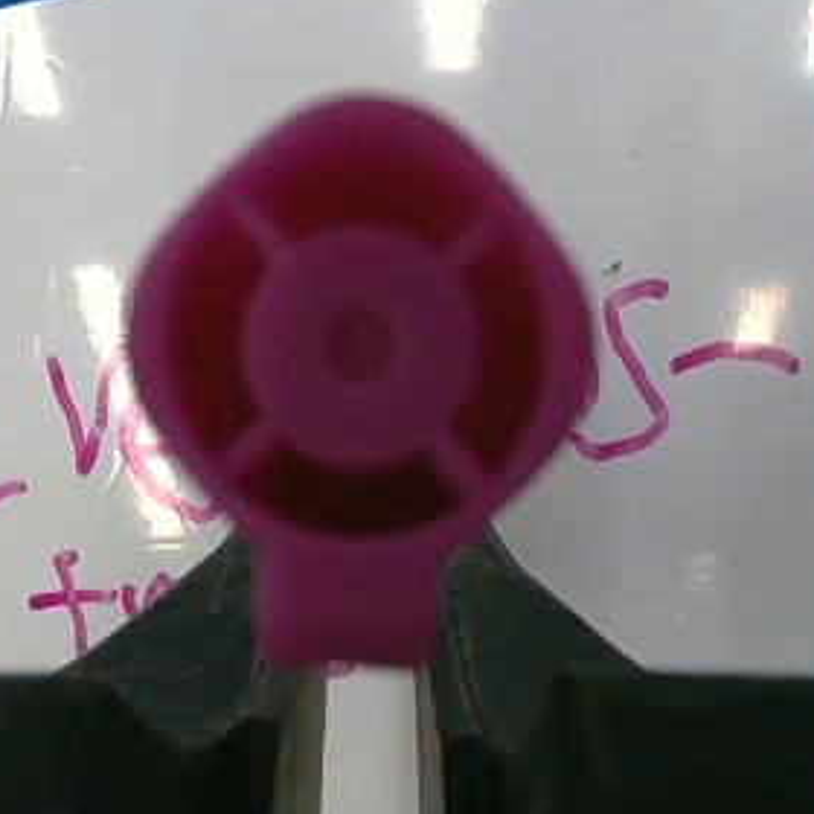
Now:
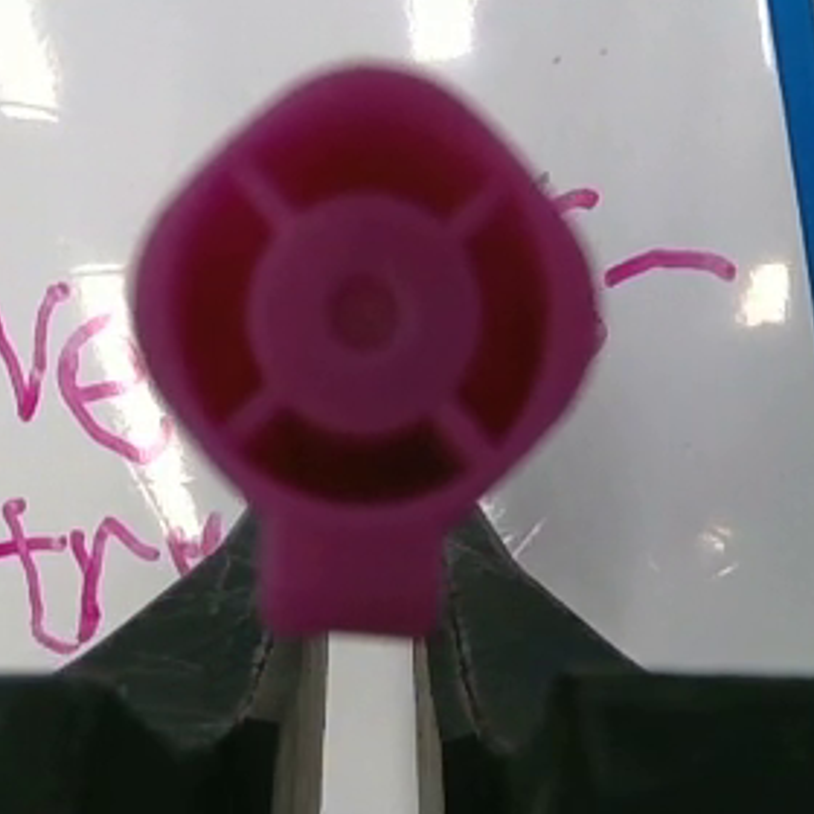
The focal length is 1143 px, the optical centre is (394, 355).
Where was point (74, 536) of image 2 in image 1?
[125, 590]
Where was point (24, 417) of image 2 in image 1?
[82, 471]
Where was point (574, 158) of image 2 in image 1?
[645, 248]
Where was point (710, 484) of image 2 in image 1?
[762, 562]
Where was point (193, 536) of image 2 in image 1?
hidden
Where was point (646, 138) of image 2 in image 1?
[717, 228]
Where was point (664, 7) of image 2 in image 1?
[741, 104]
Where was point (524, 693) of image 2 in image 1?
on the gripper
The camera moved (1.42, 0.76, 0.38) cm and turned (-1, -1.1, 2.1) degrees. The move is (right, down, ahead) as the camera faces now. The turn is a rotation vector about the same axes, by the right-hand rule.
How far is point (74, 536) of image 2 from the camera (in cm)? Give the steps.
In image 1: (125, 590)
Lens distortion: small
Corrected for the turn = (125, 590) rotated by (1, 1.1, -2.1) degrees = (157, 578)
Disparity in x = 157 - 74 = 83 px
Pixels from centre = 157 - 394 = -237 px
Depth = (focal length * move right - pixels from centre * move ahead) / disparity = (1143 * 1.42 - (-237) * 0.38) / 83 = (1623.06 - (-90.06)) / 83 = 1713.12 / 83 = 20.6 cm
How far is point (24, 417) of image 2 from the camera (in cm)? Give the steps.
In image 1: (82, 471)
Lens distortion: small
Corrected for the turn = (82, 471) rotated by (1, 1.1, -2.1) degrees = (110, 461)
Disparity in x = 110 - 24 = 86 px
Pixels from centre = 110 - 394 = -284 px
Depth = (focal length * move right - pixels from centre * move ahead) / disparity = (1143 * 1.42 - (-284) * 0.38) / 86 = (1623.06 - (-107.92)) / 86 = 1730.98 / 86 = 20.1 cm
